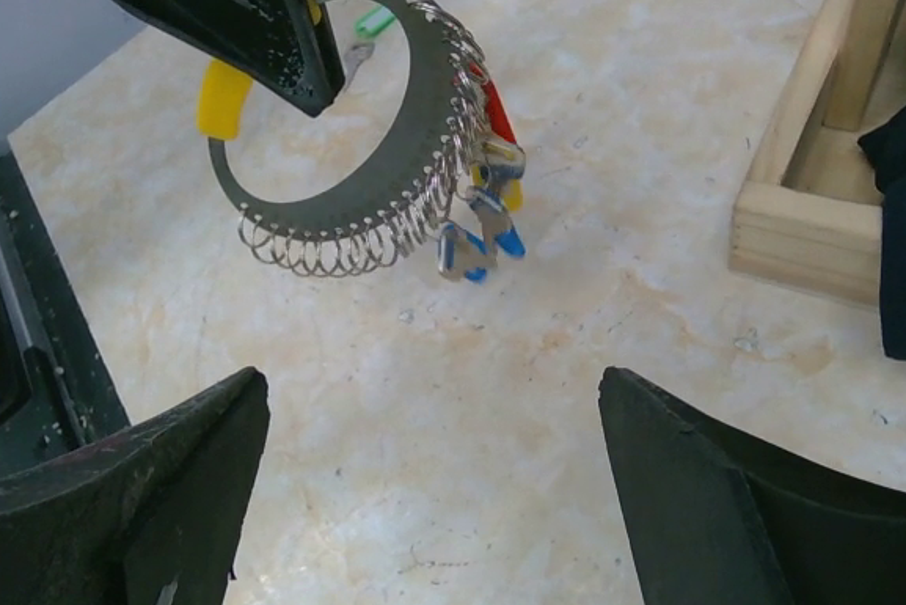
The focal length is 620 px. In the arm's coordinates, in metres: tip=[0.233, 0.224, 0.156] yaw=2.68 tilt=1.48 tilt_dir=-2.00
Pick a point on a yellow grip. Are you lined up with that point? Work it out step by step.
Yellow grip: pixel (225, 88)
Going straight down, the gripper lands at: (543, 524)
Error right in the picture ≈ -0.085 m
Error up in the picture ≈ 0.133 m
Picture right, in the arm's axes = (cos(yaw), sin(yaw)) = (cos(2.68), sin(2.68)) = (-0.895, 0.445)
Picture up, in the arm's axes = (-sin(yaw), cos(yaw)) = (-0.445, -0.895)
Move = error right · picture right + error up · picture up = -0.085 · (-0.895, 0.445) + 0.133 · (-0.445, -0.895) = (0.017, -0.157) m
New position = tip + move = (0.233, 0.224) + (0.017, -0.157) = (0.250, 0.067) m
Distance to move = √(0.017² + (-0.157)²) = 0.158 m
Lined up (within 0.02 m)? 0.158 ≥ 0.02, so no
